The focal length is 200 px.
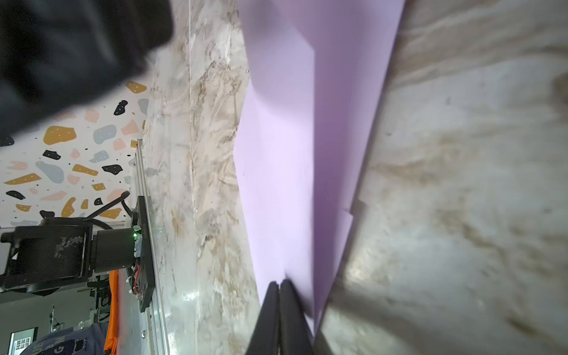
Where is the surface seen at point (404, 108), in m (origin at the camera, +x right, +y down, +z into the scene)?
(0.038, -0.021, 0.065)

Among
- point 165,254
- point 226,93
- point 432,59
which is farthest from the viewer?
point 165,254

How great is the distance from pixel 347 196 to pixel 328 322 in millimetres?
47

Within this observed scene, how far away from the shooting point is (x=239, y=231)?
134 mm

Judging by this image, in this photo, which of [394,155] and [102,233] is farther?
[102,233]

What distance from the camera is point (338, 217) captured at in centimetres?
8.0

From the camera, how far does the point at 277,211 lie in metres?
0.105

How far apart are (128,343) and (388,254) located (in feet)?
1.947

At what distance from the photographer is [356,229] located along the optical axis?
7.4 centimetres

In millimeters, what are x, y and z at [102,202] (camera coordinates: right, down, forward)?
(-533, 69, 585)

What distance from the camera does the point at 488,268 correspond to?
0.164 feet

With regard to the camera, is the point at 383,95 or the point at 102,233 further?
the point at 102,233

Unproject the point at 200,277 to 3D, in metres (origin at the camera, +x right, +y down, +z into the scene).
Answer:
(-0.072, 0.081, 0.174)

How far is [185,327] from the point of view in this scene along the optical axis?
19.3 centimetres

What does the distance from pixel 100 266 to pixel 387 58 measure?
1.409ft

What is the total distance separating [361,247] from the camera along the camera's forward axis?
2.87 inches

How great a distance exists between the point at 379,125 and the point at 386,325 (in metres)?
0.061

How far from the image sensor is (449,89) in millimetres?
57

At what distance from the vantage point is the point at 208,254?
166mm

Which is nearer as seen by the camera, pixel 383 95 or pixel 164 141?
pixel 383 95

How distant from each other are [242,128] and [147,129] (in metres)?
0.431

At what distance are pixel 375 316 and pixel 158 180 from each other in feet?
1.170

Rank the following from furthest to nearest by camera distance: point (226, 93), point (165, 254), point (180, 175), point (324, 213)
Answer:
point (165, 254) > point (180, 175) > point (226, 93) > point (324, 213)
